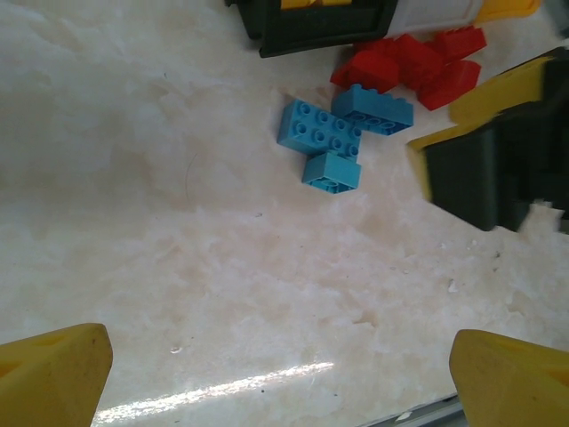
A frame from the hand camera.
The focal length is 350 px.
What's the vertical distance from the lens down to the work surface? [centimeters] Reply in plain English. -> The camera is at 24.1 centimeters.
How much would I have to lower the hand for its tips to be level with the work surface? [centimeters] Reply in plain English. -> The drop is 15.4 centimeters.
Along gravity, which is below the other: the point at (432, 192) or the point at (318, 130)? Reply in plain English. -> The point at (318, 130) is lower.
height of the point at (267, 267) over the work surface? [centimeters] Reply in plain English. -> Its height is 0.0 centimeters.
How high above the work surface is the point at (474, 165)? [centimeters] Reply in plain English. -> It's 13.1 centimeters up.
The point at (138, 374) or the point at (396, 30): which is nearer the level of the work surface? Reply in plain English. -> The point at (138, 374) is lower.
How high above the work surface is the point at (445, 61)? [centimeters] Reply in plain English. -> It's 2.9 centimeters up.
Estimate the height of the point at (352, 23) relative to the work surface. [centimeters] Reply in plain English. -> It's 3.3 centimeters up.
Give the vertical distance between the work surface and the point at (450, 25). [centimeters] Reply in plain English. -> Its height is 2.8 centimeters.
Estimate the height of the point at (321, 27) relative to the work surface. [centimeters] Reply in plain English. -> It's 3.2 centimeters up.
